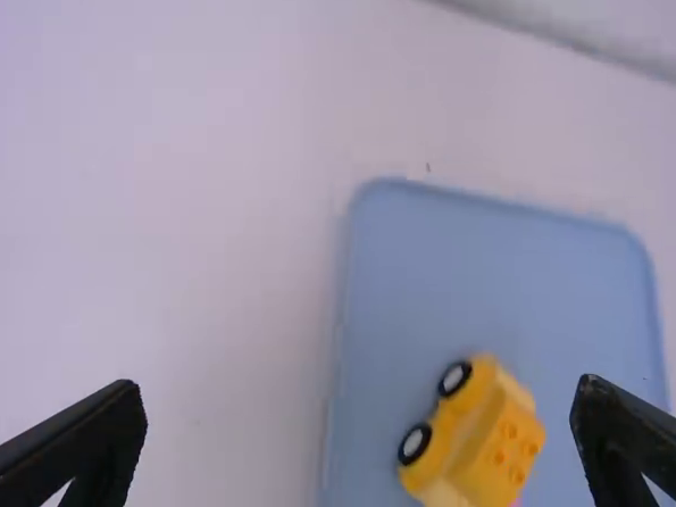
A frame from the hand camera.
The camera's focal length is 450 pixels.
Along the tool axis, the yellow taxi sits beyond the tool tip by 12.2cm.
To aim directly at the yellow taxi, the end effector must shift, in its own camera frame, down.
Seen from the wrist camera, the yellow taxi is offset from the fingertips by 7.1cm to the right.
